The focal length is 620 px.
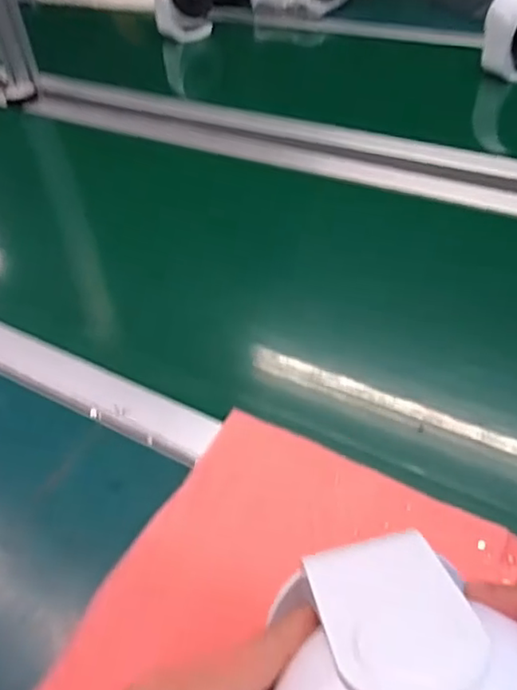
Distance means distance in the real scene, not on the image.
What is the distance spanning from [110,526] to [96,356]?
0.948m

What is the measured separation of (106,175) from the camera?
3.957 ft

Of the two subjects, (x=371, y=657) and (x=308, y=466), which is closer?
(x=371, y=657)

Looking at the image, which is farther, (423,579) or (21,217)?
(21,217)

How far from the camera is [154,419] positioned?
1.694 ft

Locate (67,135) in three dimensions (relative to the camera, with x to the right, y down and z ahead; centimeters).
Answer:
(-35.6, -39.1, 115.3)

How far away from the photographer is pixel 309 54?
146.1cm

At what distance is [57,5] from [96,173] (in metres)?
0.689

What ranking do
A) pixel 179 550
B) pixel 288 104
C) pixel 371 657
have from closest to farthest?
pixel 371 657 < pixel 179 550 < pixel 288 104

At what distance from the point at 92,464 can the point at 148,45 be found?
146.3 centimetres

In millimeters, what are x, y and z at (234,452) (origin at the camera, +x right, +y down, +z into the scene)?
(-18, 81, 469)

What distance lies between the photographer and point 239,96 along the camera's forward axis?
154.8 centimetres

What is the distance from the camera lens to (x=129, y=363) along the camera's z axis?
52.19 inches

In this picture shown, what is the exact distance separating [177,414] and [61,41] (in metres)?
1.458

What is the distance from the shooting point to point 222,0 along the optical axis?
4.619ft

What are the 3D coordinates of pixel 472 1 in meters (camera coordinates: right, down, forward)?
(0.412, -0.662, 1.172)

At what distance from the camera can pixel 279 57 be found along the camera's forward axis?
1.480 meters

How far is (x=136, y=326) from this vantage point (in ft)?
4.276

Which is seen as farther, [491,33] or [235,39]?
[235,39]

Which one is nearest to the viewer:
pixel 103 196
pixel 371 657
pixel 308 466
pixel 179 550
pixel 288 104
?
pixel 371 657

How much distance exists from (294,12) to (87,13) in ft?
2.093

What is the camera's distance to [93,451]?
0.508 m

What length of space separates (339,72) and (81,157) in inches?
26.70
